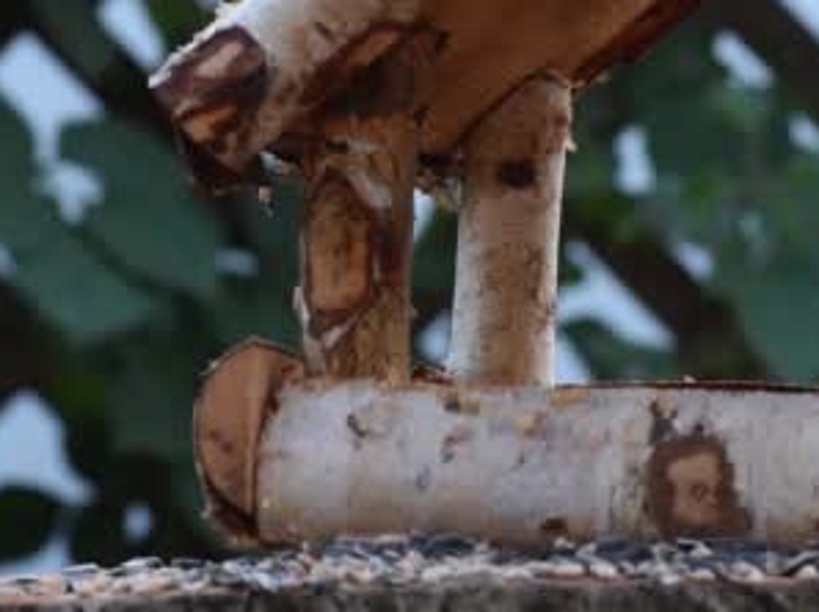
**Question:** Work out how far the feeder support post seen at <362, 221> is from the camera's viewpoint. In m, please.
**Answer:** 0.967 m

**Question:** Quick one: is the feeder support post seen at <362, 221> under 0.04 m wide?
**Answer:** yes

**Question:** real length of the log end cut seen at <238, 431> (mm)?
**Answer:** 43 mm

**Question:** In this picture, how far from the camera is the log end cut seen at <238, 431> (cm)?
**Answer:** 94.3 cm

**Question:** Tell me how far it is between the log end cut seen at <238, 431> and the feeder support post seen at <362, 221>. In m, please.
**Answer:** 0.057 m

